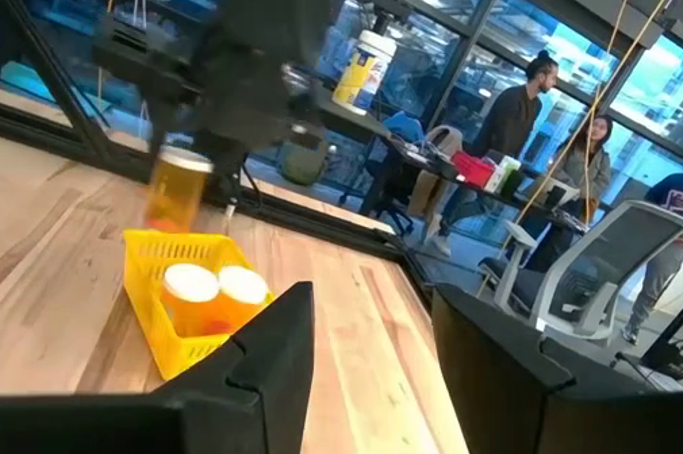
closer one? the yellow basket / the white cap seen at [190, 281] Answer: white cap
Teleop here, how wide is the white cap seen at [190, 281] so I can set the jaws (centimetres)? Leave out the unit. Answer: 4.2
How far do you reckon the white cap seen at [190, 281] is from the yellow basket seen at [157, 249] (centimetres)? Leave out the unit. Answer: 9.3
